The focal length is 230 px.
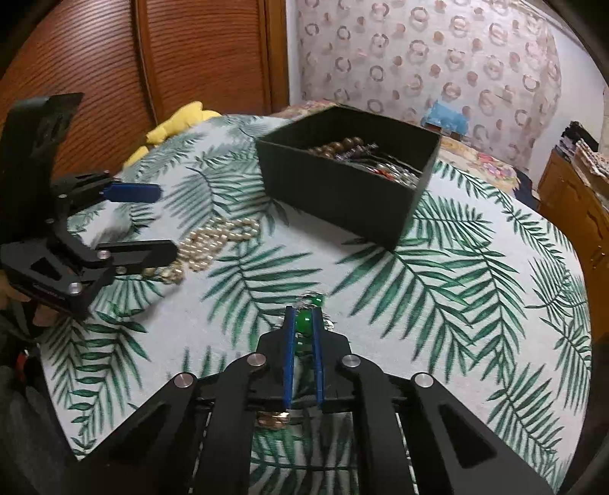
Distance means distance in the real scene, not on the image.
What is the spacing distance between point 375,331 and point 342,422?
5.6 centimetres

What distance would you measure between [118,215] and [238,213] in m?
0.17

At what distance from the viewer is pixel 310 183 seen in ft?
0.54

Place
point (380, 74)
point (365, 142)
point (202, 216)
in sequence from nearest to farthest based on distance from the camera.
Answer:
point (202, 216)
point (365, 142)
point (380, 74)

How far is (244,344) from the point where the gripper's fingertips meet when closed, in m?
0.04

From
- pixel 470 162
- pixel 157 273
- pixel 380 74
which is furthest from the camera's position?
pixel 380 74

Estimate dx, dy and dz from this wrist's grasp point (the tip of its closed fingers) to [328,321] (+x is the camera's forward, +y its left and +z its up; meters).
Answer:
(0.003, -0.014, -0.001)

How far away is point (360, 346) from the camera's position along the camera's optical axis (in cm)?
12.3

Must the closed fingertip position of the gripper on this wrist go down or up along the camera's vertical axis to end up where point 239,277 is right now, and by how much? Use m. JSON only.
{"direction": "up", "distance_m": 0.023}

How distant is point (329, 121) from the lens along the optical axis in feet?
0.76

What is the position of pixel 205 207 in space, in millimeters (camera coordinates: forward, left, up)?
(207, 93, 48)

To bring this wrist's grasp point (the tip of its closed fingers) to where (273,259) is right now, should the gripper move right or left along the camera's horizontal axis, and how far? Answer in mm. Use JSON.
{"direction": "left", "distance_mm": 22}

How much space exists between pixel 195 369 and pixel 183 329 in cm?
2.9

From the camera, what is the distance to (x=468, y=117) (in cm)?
127.2

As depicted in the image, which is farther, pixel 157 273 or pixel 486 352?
pixel 157 273

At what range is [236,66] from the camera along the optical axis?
2.848ft

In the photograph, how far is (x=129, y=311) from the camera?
0.457ft

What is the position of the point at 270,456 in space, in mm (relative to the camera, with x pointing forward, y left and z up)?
(86, 17, -101)

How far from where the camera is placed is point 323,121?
22.4cm

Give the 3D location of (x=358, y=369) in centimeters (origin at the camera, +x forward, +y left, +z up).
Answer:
(7.5, -2.0, -4.0)

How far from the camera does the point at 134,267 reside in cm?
10.8

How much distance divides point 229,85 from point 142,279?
1.19 meters

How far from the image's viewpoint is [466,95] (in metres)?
1.16

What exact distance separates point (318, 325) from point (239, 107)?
1307 millimetres

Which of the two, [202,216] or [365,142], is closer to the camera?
[202,216]

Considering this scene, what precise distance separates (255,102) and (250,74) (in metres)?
0.18

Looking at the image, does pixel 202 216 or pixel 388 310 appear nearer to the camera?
pixel 388 310
